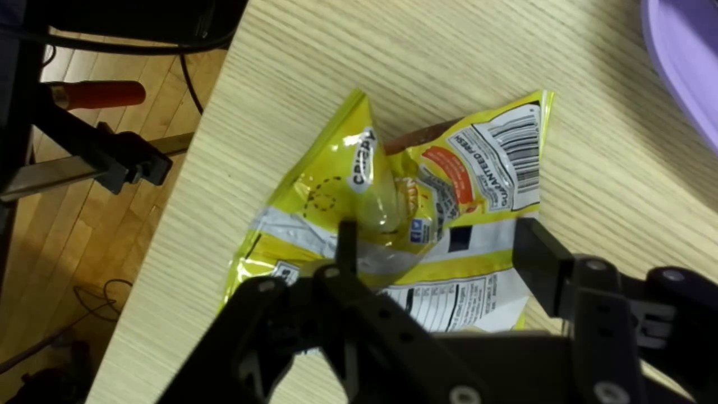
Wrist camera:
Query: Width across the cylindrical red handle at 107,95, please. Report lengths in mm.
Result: Around 22 millimeters across.
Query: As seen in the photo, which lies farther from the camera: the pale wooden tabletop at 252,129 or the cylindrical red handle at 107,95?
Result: The cylindrical red handle is further.
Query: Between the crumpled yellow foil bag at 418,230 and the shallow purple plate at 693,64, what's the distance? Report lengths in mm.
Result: approx 139 millimeters
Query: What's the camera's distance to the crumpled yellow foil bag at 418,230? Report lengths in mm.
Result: That's 159 millimeters.
